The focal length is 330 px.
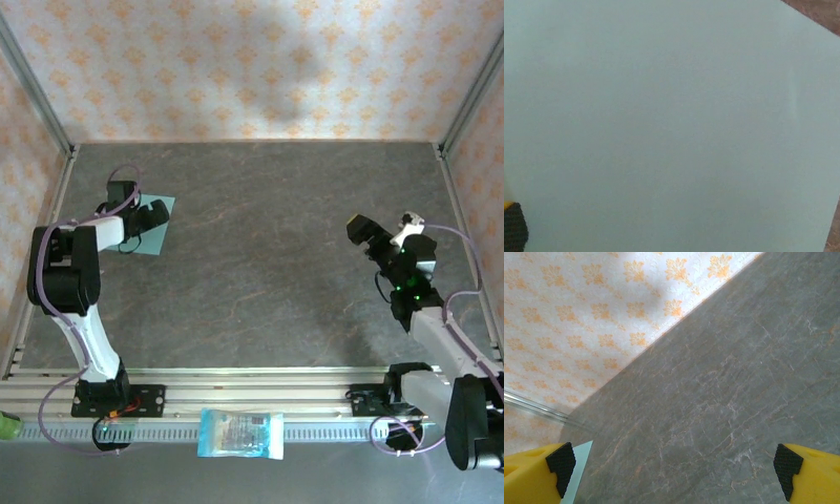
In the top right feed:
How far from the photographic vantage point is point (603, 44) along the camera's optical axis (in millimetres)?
105

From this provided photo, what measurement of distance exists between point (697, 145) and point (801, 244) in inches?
1.99

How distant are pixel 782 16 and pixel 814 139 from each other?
0.157ft

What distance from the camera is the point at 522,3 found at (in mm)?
100

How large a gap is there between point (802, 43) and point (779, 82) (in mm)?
19

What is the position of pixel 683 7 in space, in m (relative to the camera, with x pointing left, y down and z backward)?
(-0.004, -0.042, -0.113)

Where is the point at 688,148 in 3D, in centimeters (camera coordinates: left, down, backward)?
(-0.5, 0.7, -10.9)

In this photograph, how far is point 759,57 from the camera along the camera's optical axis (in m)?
0.119

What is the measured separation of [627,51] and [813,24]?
75 mm

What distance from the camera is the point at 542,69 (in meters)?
0.100

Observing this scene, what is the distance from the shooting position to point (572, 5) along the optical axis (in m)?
0.104

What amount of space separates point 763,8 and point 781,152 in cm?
5.4

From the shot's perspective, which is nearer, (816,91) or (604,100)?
(604,100)

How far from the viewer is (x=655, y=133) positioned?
0.107 m

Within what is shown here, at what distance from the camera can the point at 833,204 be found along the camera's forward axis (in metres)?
0.121

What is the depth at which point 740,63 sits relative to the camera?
0.384 feet

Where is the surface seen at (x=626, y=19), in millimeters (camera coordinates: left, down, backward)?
(15, -35, -108)

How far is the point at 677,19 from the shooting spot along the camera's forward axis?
0.112 meters

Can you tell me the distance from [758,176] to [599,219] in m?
0.054
